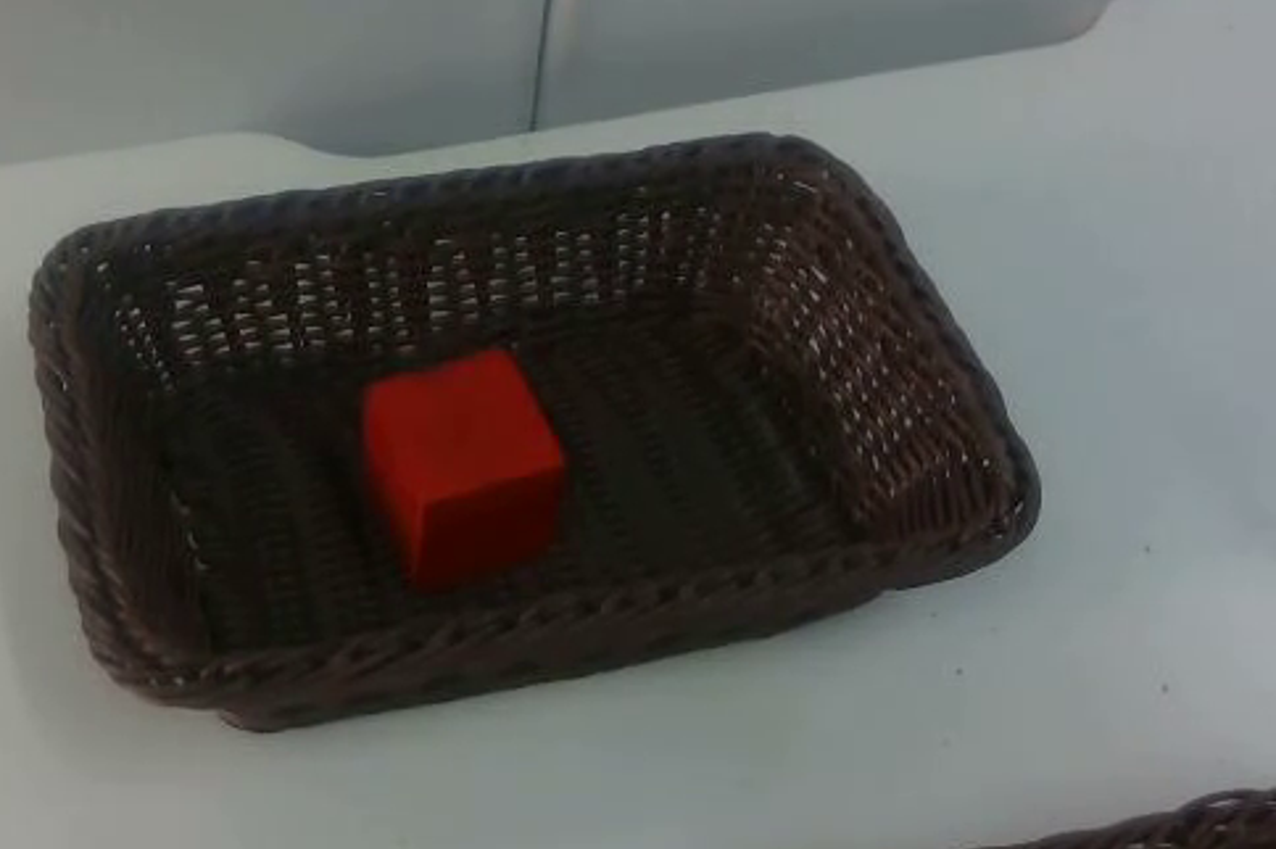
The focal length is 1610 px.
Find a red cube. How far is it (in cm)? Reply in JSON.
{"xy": [465, 454], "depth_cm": 49.1}
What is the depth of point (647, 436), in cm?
57.2
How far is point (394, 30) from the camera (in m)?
0.66
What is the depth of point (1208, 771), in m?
0.52
